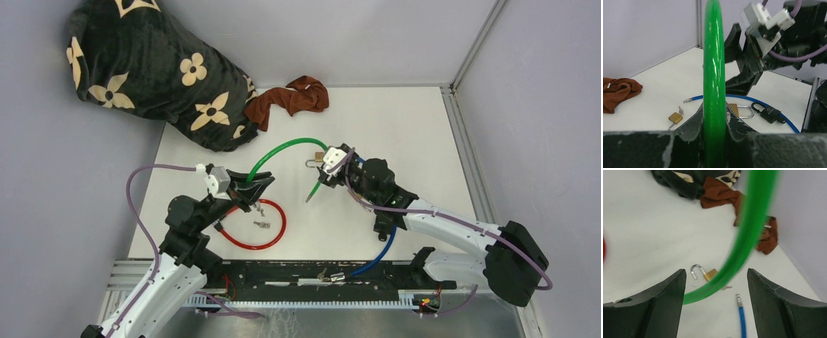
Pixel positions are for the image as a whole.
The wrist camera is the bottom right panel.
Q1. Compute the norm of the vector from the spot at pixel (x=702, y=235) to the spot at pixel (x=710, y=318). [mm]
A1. 221 millimeters

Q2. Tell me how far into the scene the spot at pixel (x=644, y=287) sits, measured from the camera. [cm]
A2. 30.7 centimeters

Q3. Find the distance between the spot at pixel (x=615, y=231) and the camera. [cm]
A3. 33.1 centimeters

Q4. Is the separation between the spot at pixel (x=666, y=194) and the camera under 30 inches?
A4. yes

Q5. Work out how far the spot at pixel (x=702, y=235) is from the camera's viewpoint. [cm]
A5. 43.6 centimeters

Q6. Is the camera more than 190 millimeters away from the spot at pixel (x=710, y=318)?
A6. yes

